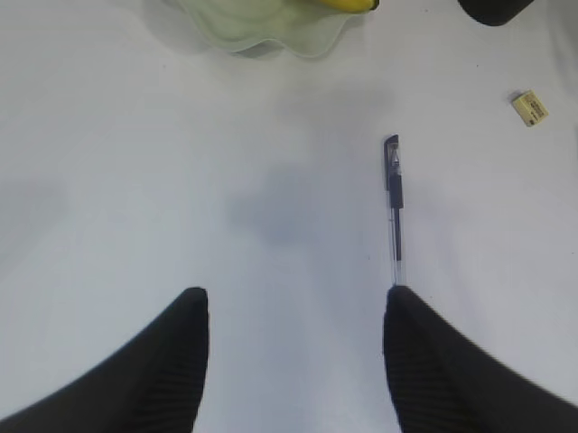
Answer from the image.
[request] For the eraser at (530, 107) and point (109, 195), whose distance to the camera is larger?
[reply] The eraser at (530, 107).
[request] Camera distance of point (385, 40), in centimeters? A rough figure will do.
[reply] Depth: 44 cm.
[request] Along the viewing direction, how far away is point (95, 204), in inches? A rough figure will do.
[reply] I'd estimate 13 in.
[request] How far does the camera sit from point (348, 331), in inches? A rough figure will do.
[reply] Roughly 14 in.
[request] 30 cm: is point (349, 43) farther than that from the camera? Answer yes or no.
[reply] yes
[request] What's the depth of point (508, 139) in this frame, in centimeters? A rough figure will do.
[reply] Maybe 45 cm.
